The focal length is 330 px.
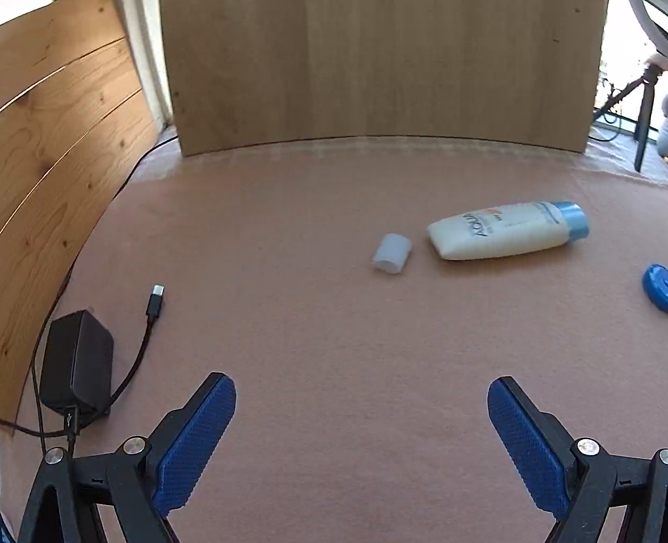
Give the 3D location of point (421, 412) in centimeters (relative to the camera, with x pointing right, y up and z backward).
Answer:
(5.1, -8.4, -17.9)

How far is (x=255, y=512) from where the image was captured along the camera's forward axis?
5.73 inches

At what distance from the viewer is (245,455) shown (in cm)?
16.8

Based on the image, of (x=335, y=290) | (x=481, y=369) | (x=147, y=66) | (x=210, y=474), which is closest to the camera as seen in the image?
(x=210, y=474)

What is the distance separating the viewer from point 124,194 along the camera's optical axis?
0.368m

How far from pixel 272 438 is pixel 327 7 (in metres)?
0.421

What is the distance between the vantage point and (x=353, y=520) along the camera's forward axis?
140 millimetres

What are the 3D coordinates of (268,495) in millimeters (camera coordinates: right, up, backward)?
(-40, -126, -152)

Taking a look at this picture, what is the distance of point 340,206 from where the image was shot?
0.305 meters

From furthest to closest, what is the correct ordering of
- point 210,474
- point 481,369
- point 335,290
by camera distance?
point 335,290
point 481,369
point 210,474

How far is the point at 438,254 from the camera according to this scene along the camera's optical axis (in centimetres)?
25.8

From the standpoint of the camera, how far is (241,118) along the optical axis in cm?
38.1

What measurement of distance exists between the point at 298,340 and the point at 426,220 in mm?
158

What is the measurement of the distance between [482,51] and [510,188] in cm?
18.5

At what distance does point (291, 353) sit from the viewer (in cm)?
21.1

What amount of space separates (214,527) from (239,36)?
1.524 ft

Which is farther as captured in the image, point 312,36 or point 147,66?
point 147,66

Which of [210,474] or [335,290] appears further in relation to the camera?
[335,290]

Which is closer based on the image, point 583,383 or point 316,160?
point 583,383

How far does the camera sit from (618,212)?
28.6 cm

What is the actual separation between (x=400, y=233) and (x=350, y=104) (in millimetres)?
202

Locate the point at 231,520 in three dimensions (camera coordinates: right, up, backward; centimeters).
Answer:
(-6.2, -14.1, -14.2)

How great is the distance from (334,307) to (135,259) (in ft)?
0.683
